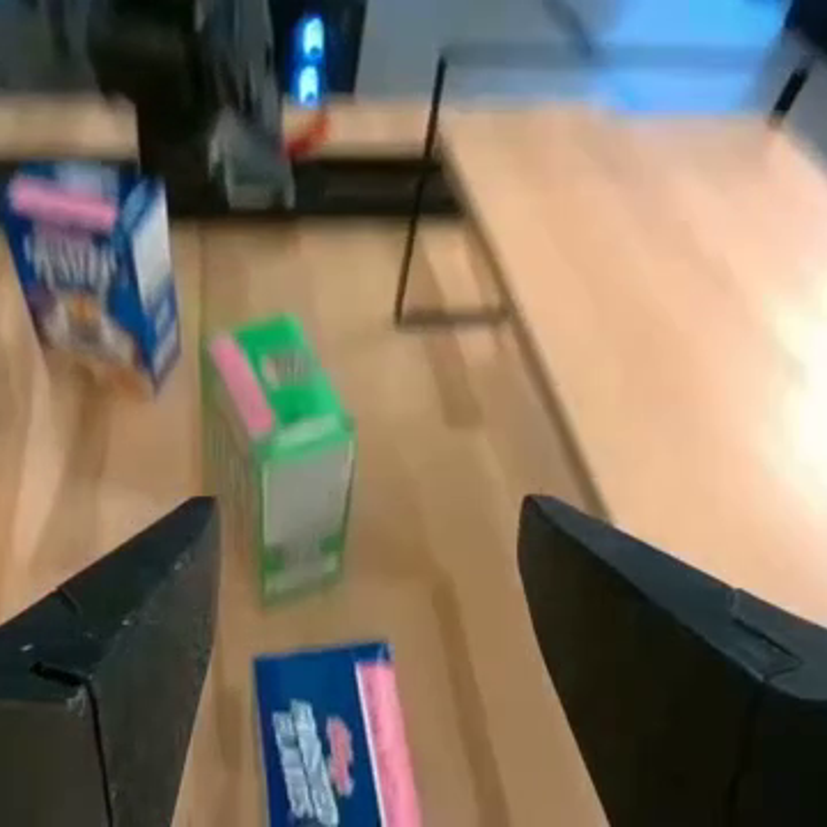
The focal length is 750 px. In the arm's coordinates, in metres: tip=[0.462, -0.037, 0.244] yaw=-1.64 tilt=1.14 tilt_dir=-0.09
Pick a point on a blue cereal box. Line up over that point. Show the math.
Blue cereal box: at (334, 745)
Going straight down, the gripper lands at: (334, 797)
Offset right in the image ≈ 0.000 m
Offset up in the image ≈ 0.013 m
Image right, in the arm's axes = (cos(yaw), sin(yaw)) = (cos(-1.64), sin(-1.64)) = (-0.069, -0.998)
Image up, in the arm's axes = (-sin(yaw), cos(yaw)) = (0.998, -0.069)
Move = offset right × image right + offset up × image up = 0.000 × (-0.069, -0.998) + 0.013 × (0.998, -0.069) = (0.013, -0.001) m
New position = tip + move = (0.462, -0.037) + (0.013, -0.001) = (0.475, -0.038) m
Length of the move = √(0.013² + (-0.001)²) = 0.013 m
Lined up to begin with (within 0.02 m)? 0.013 < 0.02, so yes
